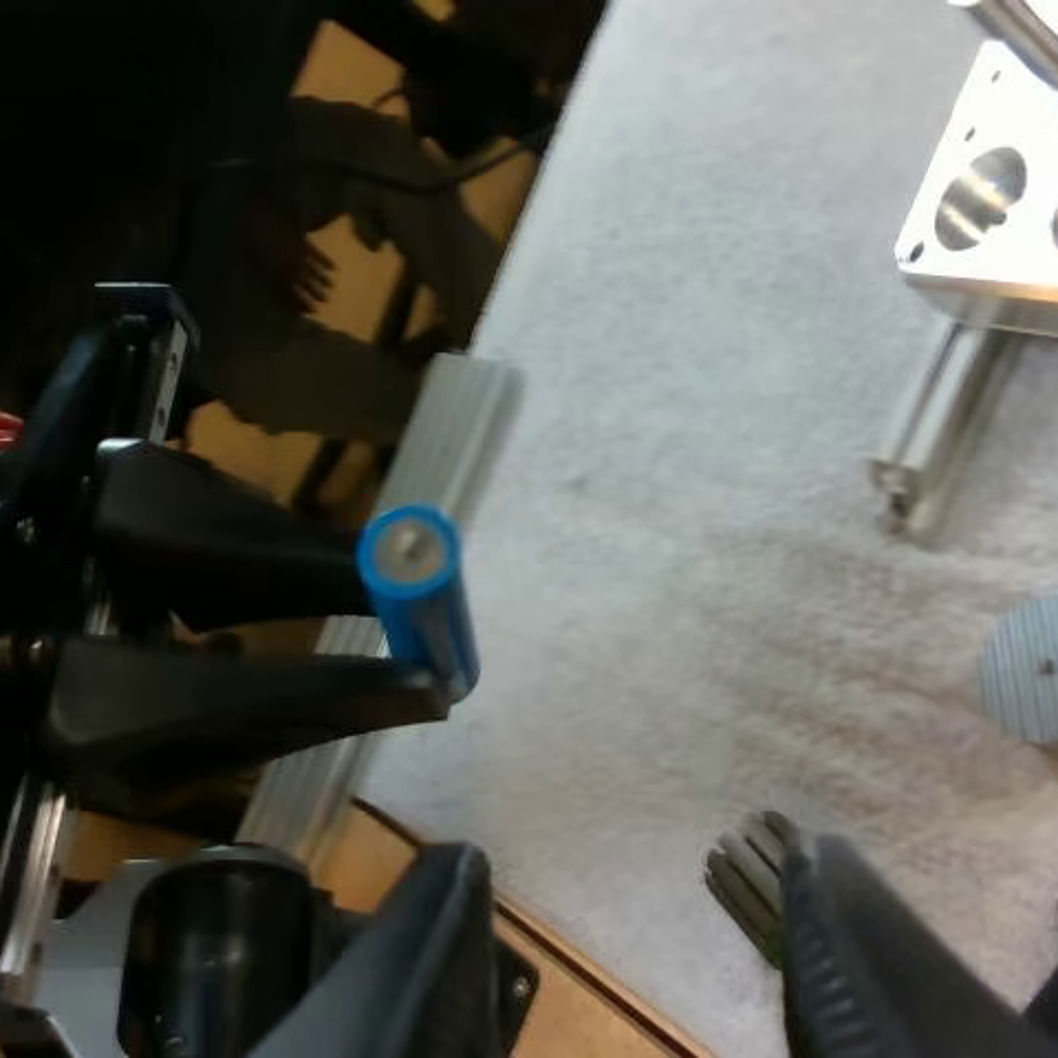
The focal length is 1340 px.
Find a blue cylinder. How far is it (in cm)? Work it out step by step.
Position in the image: (408, 549)
Endpoints: (376, 611), (466, 597)
Size in pixels = √((466 - 376)² + (611 - 597)²) = 91 px
True size ≈ 1.7 cm
Depth = focal length × true size / size in pixels = 1340 × 1.7 / 91 = 25.0 cm
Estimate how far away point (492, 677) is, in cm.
69.0
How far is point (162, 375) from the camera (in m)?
0.32
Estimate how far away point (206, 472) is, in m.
0.28
